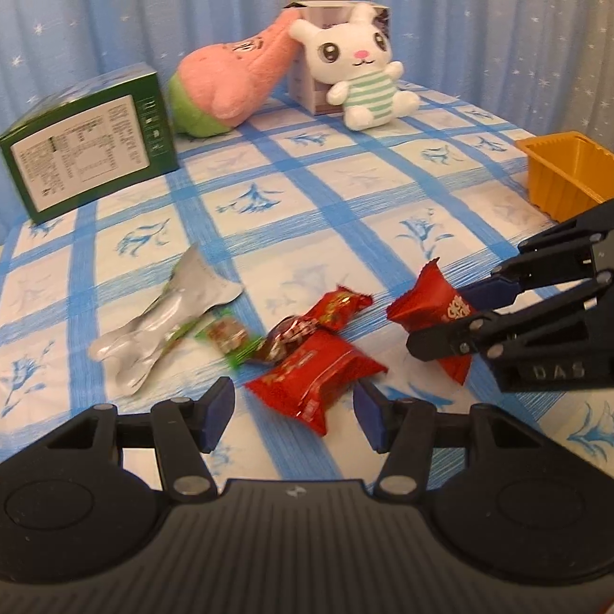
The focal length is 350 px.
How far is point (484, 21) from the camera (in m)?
0.55
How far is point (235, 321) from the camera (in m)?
0.22
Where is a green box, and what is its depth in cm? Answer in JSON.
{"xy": [93, 139], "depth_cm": 31.6}
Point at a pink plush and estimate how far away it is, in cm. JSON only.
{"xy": [227, 80], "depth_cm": 38.4}
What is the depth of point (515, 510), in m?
0.04
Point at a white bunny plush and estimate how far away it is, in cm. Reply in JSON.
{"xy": [347, 56], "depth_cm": 37.0}
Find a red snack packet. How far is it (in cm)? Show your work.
Position in the image: (305, 384)
Edges: (281, 413), (349, 344)
Apparent size = √((349 - 281)² + (413 - 344)²) = 97 px
Real size ≈ 5.2 cm
Depth = focal length × real size / apparent size = 350 × 5.2 / 97 = 18.8 cm
